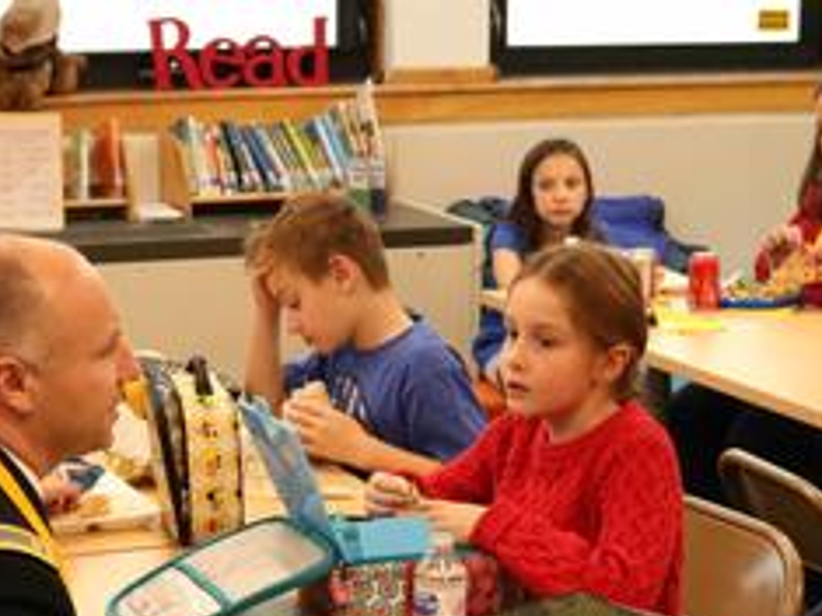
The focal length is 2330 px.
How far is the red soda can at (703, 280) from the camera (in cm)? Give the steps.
Endpoints: (705, 251), (705, 310)
Real size ≈ 14.0 cm
Apparent size = 310 - 251 = 59 px
Depth = focal length × real size / apparent size = 2330 × 14.0 / 59 = 552.9 cm
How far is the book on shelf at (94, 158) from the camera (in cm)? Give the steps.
Endpoints: (98, 123), (98, 204)
Real size ≈ 22.8 cm
Apparent size = 204 - 123 = 81 px
Depth = focal length × real size / apparent size = 2330 × 22.8 / 81 = 655.9 cm
